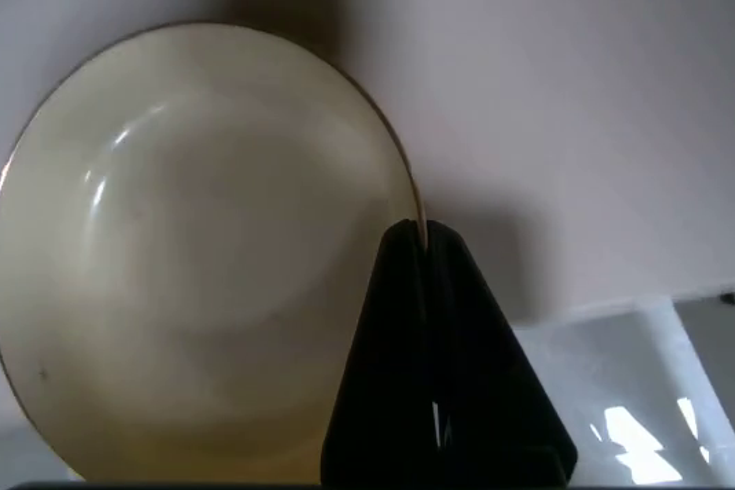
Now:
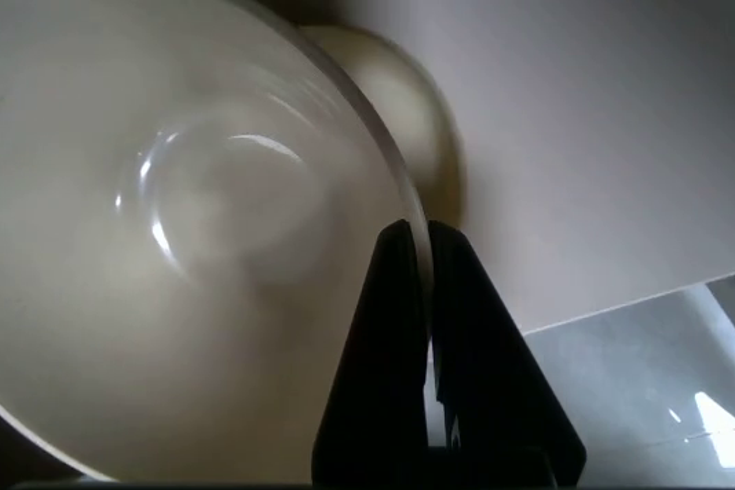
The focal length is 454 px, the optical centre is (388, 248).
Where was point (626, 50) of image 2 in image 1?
out of view
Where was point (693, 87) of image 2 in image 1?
out of view
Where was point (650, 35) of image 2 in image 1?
out of view
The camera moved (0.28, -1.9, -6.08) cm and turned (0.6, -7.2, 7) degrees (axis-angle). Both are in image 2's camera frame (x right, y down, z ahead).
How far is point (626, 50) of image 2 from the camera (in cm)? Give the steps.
In image 1: out of view, so can't triangulate
Depth by eye ≈ 16.5 cm
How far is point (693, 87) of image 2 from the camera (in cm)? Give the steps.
In image 1: out of view, so can't triangulate
Depth by eye ≈ 15.8 cm
